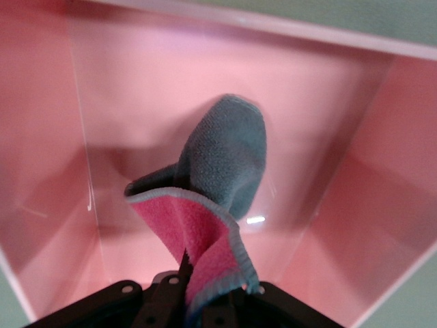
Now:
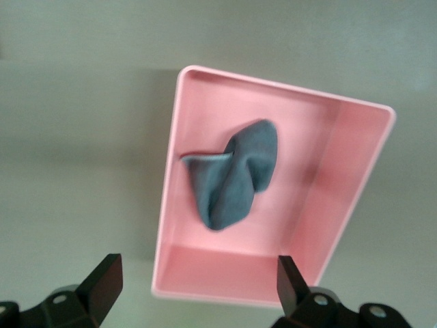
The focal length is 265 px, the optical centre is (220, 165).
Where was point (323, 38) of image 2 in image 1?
out of view
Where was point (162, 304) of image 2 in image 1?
out of view
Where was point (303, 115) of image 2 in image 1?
[315, 86]
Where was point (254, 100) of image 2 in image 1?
[214, 60]
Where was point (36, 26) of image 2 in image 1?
out of view
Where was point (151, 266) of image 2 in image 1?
hidden
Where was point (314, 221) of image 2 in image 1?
[325, 259]
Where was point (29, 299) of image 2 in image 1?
out of view
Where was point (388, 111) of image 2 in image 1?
out of view
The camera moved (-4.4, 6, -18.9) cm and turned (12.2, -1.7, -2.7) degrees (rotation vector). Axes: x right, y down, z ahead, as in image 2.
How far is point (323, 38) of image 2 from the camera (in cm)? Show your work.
Same point in image 1: out of view, so can't triangulate
Depth ≈ 34.9 cm
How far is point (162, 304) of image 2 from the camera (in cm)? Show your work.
Same point in image 1: out of view, so can't triangulate
Depth ≈ 53.3 cm
